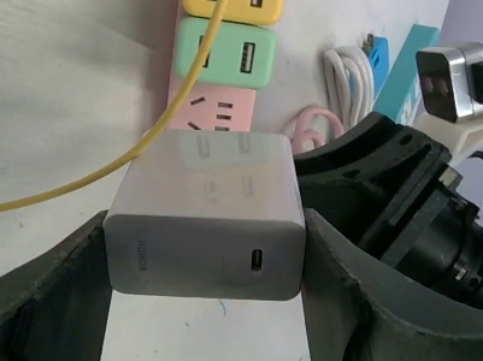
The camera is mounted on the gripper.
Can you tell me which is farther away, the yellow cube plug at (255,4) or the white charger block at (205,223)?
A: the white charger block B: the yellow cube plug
B: the yellow cube plug
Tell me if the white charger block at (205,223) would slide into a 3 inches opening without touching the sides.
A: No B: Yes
B: Yes
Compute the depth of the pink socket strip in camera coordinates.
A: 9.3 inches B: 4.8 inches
A: 9.3 inches
